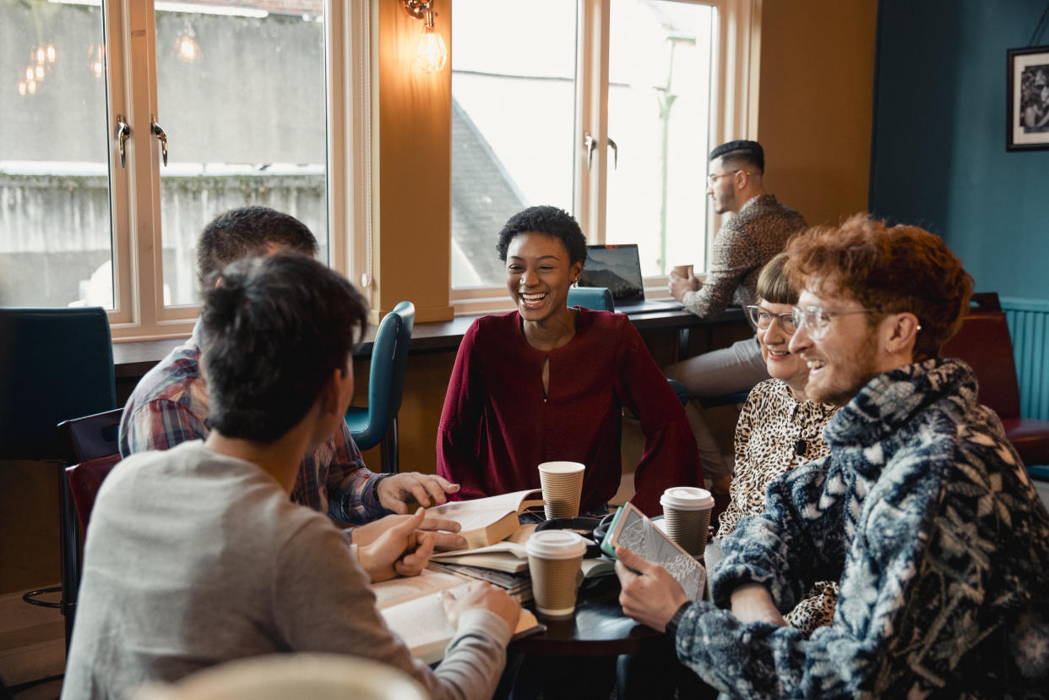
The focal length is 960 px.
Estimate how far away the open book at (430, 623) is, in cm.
134.0
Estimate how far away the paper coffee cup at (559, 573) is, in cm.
138.5
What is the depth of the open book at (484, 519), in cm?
164.3
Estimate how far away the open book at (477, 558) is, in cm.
150.8
